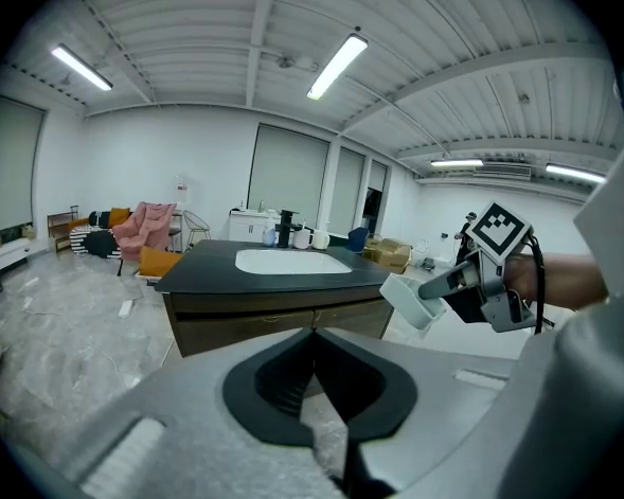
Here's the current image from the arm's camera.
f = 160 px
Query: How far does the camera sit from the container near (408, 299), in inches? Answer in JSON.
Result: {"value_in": 7.7}
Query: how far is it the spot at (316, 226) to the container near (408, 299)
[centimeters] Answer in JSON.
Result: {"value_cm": 353.9}
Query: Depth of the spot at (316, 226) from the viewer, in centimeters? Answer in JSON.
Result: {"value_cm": 368.1}
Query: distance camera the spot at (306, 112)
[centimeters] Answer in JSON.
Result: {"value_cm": 259.0}
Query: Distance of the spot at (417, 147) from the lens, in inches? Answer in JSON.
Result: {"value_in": 118.2}
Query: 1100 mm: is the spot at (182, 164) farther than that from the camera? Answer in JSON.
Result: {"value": true}
